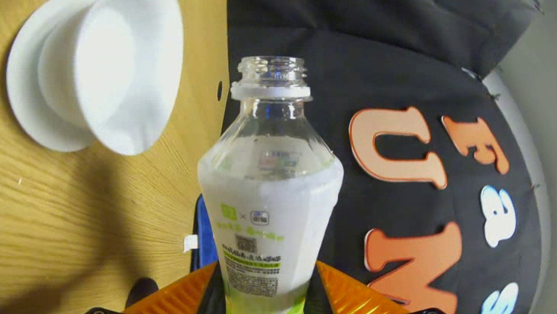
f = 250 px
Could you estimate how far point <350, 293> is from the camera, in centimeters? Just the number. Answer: 10
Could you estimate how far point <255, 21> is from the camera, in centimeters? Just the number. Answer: 71
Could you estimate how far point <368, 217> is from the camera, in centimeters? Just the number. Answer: 53
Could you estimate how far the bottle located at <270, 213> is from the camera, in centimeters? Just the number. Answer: 8
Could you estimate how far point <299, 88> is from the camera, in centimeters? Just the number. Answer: 9
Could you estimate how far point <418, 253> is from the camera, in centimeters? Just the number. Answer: 48
